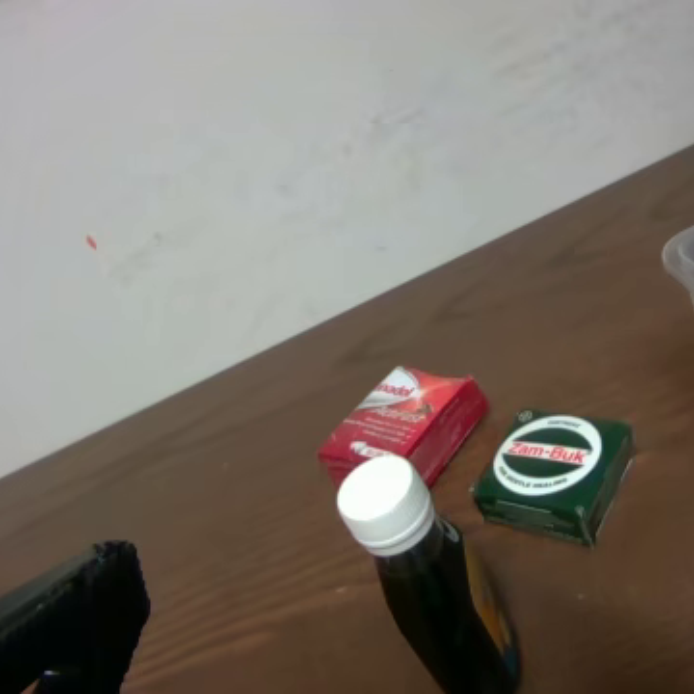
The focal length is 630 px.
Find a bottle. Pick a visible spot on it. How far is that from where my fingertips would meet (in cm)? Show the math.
Where the fingertips would meet: at (417, 569), depth ≈ 9.5 cm
Bottle: at (444, 604), depth ≈ 22.1 cm
Forward = object depth − fingertip depth = 22.1 − 9.5 = 12.6 cm
Right of the fingertips ≈ 0.8 cm
Down from the fingertips ≈ 5.7 cm
Straight-line distance = √(forward² + right² + down²) = √(12.6² + 0.8² + 5.7²) = 13.9 cm
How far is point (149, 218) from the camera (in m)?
0.581
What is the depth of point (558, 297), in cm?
49.7
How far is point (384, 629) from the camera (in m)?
0.307
